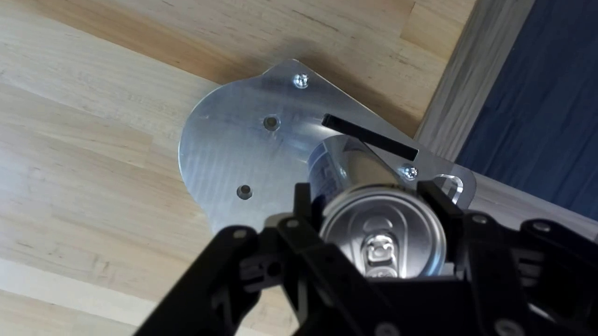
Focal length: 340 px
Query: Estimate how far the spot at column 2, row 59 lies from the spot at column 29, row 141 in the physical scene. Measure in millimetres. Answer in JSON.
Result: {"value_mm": 69}
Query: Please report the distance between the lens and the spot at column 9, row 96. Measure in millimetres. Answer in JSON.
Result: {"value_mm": 291}
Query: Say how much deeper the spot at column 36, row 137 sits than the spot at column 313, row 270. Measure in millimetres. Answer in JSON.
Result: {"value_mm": 208}
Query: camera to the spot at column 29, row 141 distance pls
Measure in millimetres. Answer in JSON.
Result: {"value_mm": 301}
